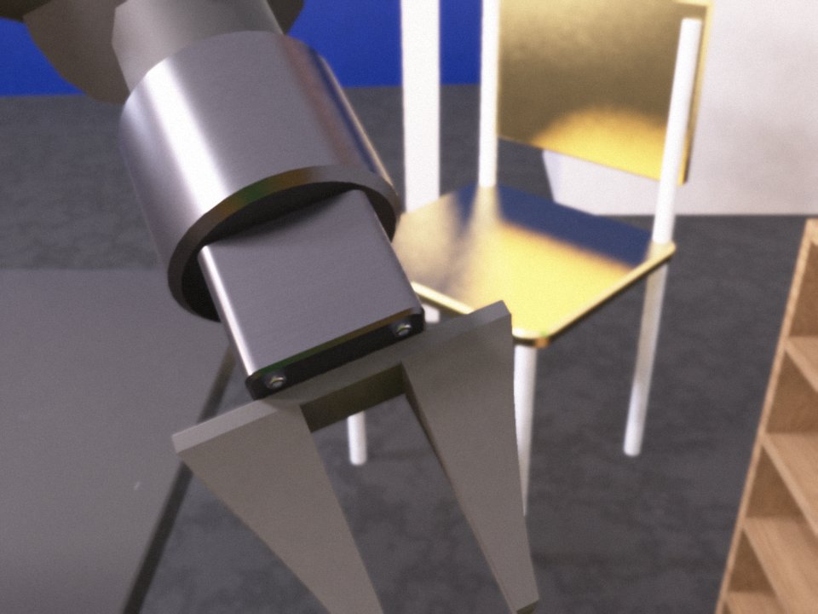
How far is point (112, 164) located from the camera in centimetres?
311.9

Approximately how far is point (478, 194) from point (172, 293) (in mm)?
1433

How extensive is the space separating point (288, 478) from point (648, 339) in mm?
1420

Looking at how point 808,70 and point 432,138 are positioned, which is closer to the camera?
point 432,138

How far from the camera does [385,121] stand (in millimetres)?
3476

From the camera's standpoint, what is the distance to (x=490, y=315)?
8.93 inches

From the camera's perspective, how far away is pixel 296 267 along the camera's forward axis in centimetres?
22.2

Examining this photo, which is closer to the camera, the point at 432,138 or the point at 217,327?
the point at 217,327

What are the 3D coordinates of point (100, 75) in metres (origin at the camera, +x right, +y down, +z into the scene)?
(-0.104, -0.078, 0.292)

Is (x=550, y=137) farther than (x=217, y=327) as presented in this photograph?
Yes

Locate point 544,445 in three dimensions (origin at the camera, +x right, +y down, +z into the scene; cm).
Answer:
(26.9, 27.5, 171.8)

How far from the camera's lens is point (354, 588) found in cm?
20.1

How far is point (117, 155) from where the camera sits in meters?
3.194

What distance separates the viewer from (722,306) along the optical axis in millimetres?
2171

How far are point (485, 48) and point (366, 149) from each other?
138.7 cm

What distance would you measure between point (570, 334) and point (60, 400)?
4.993 feet

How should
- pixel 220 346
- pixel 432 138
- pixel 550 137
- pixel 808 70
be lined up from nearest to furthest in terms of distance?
1. pixel 220 346
2. pixel 550 137
3. pixel 432 138
4. pixel 808 70

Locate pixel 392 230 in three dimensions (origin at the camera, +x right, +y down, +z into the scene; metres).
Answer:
(-0.005, -0.023, 0.259)

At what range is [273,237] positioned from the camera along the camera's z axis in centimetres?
22.6

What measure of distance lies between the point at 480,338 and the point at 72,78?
17.7cm

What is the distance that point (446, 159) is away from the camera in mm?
3092

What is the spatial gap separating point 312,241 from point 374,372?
0.038 meters

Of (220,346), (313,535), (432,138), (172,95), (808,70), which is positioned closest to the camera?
(313,535)
